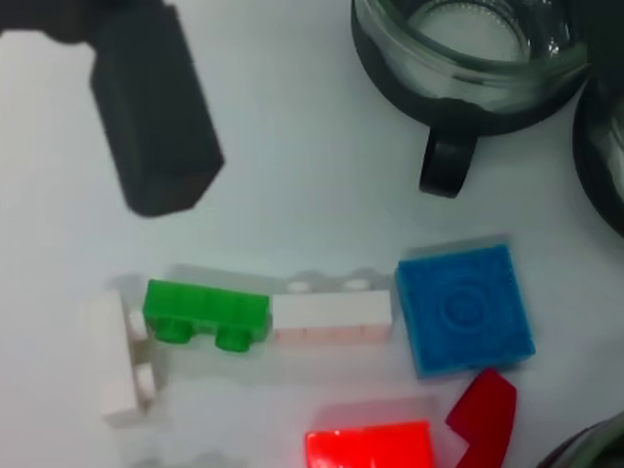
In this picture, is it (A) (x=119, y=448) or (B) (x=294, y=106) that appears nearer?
(A) (x=119, y=448)

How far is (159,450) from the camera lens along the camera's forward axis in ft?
0.748

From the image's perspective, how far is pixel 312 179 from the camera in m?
0.256

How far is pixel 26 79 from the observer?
265mm

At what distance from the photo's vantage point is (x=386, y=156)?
0.851 feet

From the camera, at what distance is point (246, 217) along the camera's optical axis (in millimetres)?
251

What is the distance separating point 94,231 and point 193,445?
0.218 feet

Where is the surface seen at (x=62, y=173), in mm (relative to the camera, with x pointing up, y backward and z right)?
(17, -255, -71)

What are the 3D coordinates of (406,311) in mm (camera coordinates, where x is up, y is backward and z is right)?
(-21, -236, 26)

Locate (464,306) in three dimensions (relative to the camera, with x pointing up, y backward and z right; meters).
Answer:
(-0.020, -0.233, 0.042)

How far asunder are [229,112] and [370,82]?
45mm

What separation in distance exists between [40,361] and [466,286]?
0.115 m

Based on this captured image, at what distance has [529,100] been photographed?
23.2cm

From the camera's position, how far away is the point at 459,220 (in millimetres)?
252

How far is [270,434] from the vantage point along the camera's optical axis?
0.754ft

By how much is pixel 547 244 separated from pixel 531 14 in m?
0.076

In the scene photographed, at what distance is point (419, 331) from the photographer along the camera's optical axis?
0.231m

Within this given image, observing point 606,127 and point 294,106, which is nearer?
point 606,127

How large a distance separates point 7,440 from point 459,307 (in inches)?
4.78

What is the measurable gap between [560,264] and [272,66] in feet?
0.349

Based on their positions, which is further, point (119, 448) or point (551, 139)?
point (551, 139)
